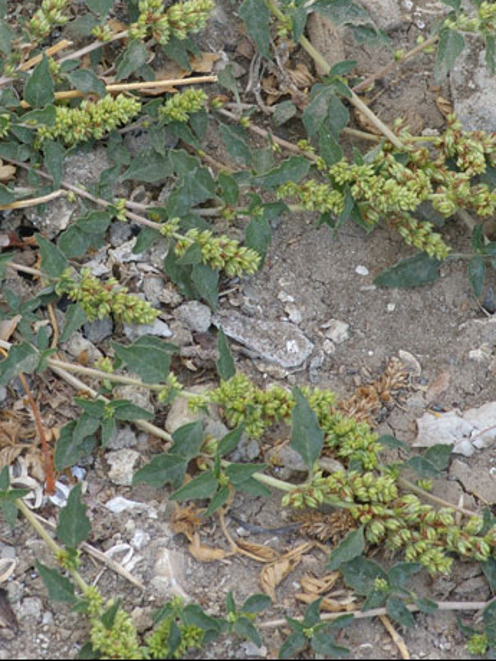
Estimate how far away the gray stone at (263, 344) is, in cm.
351.4
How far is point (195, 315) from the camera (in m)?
3.529
